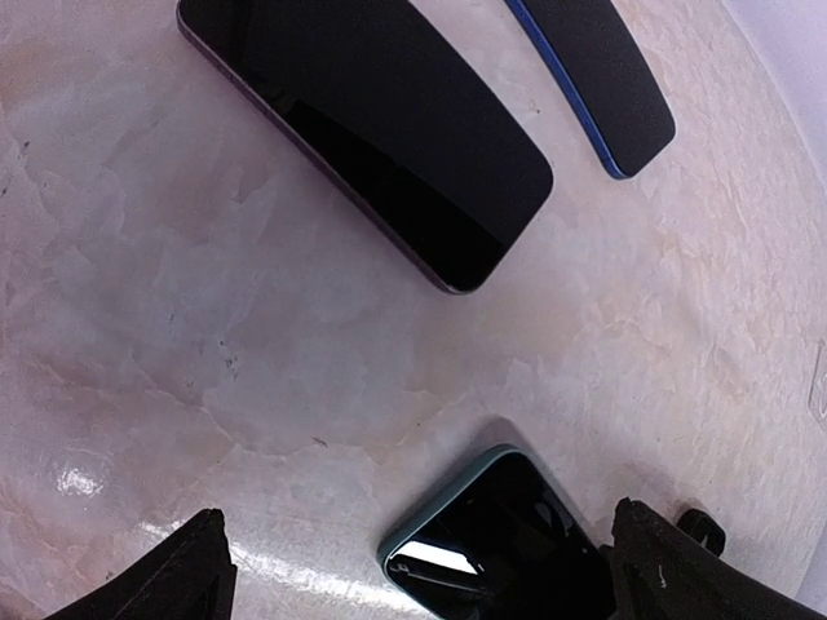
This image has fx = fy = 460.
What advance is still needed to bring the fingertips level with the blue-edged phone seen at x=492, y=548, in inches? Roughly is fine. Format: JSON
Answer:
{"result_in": 2}
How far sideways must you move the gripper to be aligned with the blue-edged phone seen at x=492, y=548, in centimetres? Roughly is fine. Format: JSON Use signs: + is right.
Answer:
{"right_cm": 3}
